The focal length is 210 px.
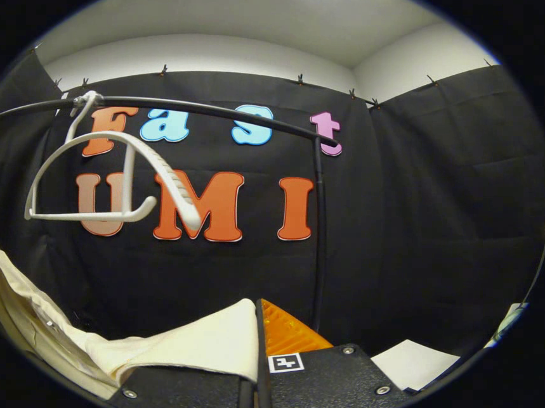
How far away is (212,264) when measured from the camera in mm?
749

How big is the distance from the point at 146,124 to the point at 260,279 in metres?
0.942

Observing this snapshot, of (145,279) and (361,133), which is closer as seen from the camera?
(145,279)

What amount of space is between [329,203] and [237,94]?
2.517 ft

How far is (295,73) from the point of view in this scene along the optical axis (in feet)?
4.906

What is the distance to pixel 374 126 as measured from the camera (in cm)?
112.3

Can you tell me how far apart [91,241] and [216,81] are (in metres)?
1.087

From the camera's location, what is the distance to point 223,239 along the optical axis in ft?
2.557

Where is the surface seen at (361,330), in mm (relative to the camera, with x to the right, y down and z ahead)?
(582, 878, 935)

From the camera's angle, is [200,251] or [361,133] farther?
[361,133]

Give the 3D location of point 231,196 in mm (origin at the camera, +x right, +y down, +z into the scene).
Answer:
(-168, -37, 813)

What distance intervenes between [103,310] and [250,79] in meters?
1.552

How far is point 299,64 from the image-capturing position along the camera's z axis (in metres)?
1.527

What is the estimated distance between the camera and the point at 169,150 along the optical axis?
0.758 metres

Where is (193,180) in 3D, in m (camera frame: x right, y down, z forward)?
(-0.318, -0.112, 0.773)

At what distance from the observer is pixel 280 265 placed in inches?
32.54

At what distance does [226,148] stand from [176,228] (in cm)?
43.6

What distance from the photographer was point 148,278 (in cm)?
66.3

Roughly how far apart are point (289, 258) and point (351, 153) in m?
0.697

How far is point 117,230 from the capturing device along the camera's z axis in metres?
0.650

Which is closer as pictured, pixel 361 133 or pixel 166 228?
pixel 166 228
